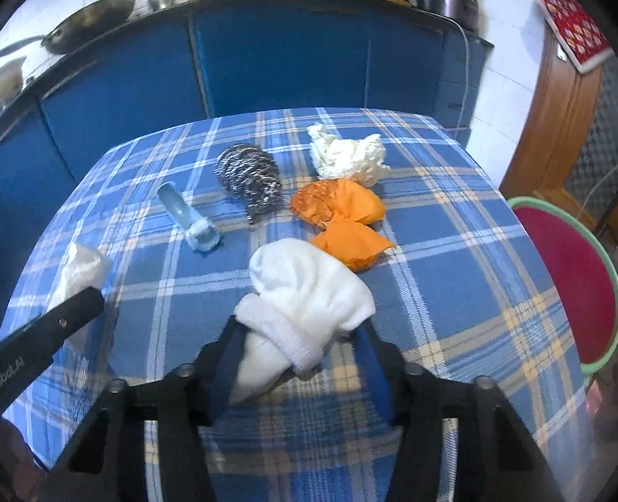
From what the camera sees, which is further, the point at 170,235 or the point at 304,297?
the point at 170,235

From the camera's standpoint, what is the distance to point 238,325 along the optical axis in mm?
100

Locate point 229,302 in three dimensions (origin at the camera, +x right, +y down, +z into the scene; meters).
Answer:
(-0.046, 0.030, 0.139)

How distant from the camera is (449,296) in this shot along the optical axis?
0.14 meters

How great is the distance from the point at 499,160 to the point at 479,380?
4.565 feet

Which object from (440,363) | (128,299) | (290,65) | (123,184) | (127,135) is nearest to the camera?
(440,363)

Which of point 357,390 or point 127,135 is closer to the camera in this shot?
point 357,390

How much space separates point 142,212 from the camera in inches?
7.71

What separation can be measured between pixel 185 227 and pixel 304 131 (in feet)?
0.60

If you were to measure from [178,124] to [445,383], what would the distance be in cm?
64.0

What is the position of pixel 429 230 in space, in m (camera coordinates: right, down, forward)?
(0.089, -0.015, 0.169)

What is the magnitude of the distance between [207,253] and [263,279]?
0.234ft

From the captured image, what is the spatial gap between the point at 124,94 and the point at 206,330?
0.56m

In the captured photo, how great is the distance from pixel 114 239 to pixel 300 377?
19.8 centimetres

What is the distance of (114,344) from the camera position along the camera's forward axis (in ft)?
0.39

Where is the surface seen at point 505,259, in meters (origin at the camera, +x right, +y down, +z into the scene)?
(0.151, 0.005, 0.149)

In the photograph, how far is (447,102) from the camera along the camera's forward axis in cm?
82.5

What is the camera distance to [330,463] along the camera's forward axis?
8.2 cm

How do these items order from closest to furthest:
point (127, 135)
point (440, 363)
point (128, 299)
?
point (440, 363) < point (128, 299) < point (127, 135)

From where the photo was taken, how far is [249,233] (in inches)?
6.75

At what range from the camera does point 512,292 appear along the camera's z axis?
0.13 metres

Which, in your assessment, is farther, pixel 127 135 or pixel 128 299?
pixel 127 135

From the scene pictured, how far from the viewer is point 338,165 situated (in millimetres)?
165
